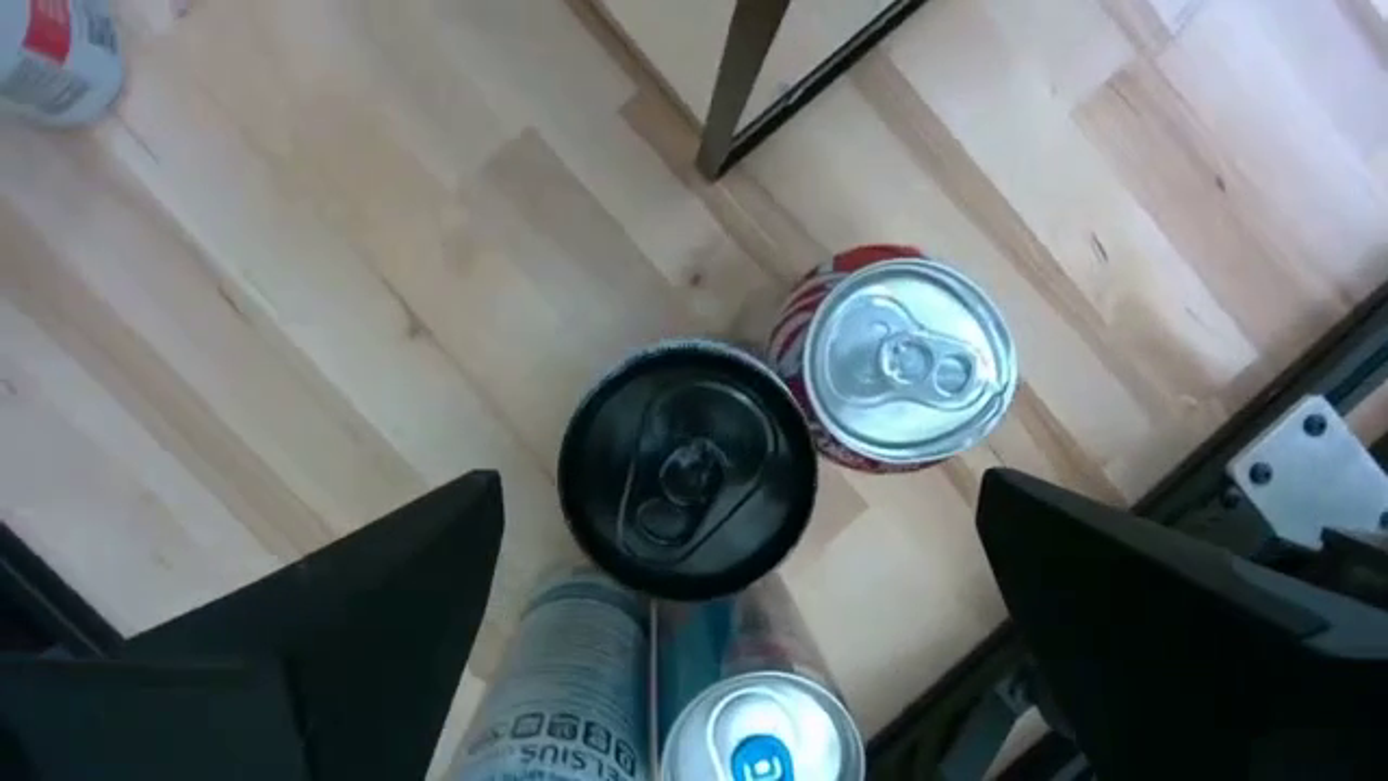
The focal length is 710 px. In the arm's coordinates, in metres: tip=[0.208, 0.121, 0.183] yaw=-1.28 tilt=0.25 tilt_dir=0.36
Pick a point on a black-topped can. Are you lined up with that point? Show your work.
Black-topped can: at (688, 465)
Spot straight below the gripper: (744, 453)
Error right in the picture ≈ -0.011 m
Error up in the picture ≈ -0.002 m
Picture right, in the arm's axes = (cos(yaw), sin(yaw)) = (cos(-1.28), sin(-1.28)) = (0.287, -0.958)
Picture up, in the arm's axes = (-sin(yaw), cos(yaw)) = (0.958, 0.287)
Move = error right · picture right + error up · picture up = -0.011 · (0.287, -0.958) + (-0.002) · (0.958, 0.287) = (-0.005, 0.010) m
Target = tip + move = (0.208, 0.121) + (-0.005, 0.010) = (0.203, 0.131) m
Length of the move = √((-0.005)² + 0.010²) = 0.011 m
Lined up (within 0.02 m)? 0.011 < 0.02, so yes
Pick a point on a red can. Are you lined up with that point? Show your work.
Red can: at (909, 361)
Spot straight below the gripper: (744, 453)
Error right in the picture ≈ 0.044 m
Error up in the picture ≈ 0.017 m
Picture right, in the arm's axes = (cos(yaw), sin(yaw)) = (cos(-1.28), sin(-1.28)) = (0.287, -0.958)
Picture up, in the arm's axes = (-sin(yaw), cos(yaw)) = (0.958, 0.287)
Move = error right · picture right + error up · picture up = 0.044 · (0.287, -0.958) + 0.017 · (0.958, 0.287) = (0.029, -0.037) m
Target = tip + move = (0.208, 0.121) + (0.029, -0.037) = (0.237, 0.084) m
Length of the move = √(0.029² + (-0.037)²) = 0.047 m
Lined up (within 0.02 m)? 0.047 ≥ 0.02, so no
